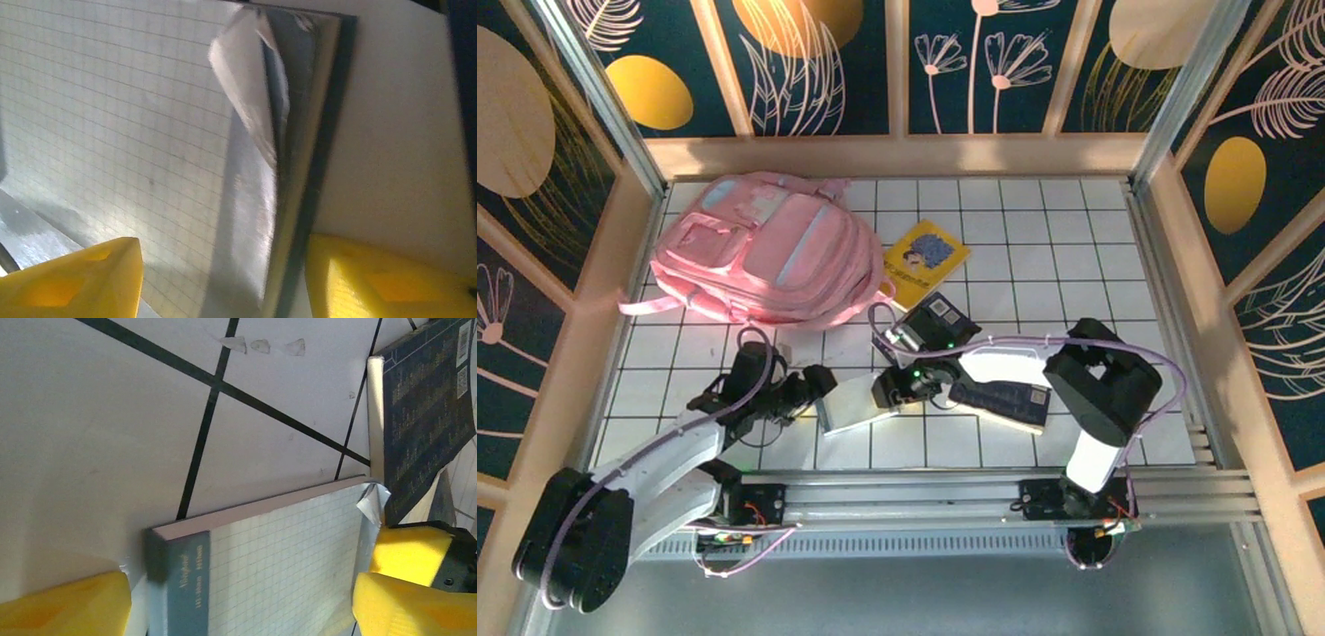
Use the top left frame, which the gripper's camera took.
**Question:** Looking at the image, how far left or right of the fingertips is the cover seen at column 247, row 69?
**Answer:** Right by 0.4 centimetres

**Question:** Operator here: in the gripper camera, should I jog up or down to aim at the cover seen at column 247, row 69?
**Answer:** Up

